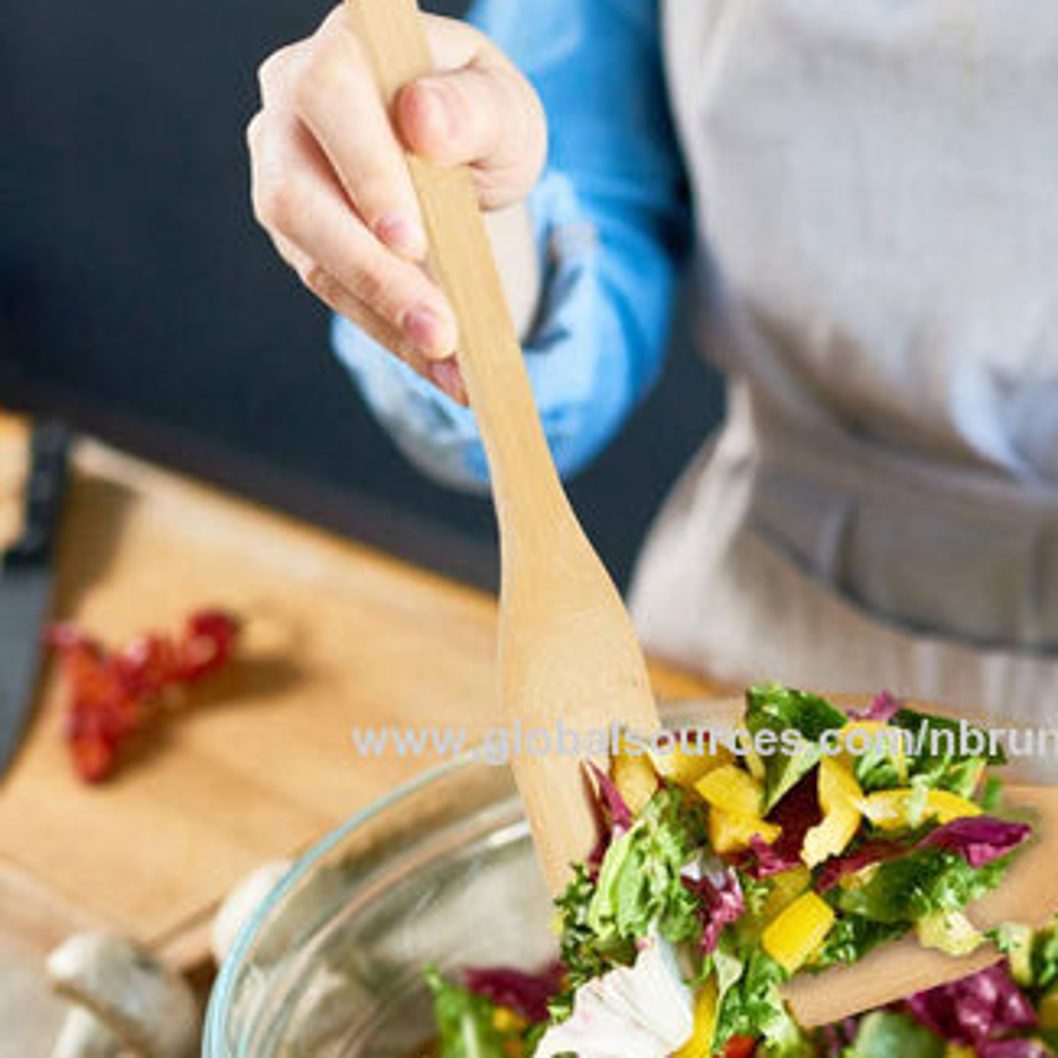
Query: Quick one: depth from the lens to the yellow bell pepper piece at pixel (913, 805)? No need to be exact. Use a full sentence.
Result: In this image, the depth of the yellow bell pepper piece at pixel (913, 805) is roughly 560 mm.
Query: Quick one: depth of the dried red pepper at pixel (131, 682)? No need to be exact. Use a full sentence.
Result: In this image, the depth of the dried red pepper at pixel (131, 682) is roughly 820 mm.
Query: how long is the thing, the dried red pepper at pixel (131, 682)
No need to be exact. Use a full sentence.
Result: Tip to tip, the dried red pepper at pixel (131, 682) measures about 63 mm.
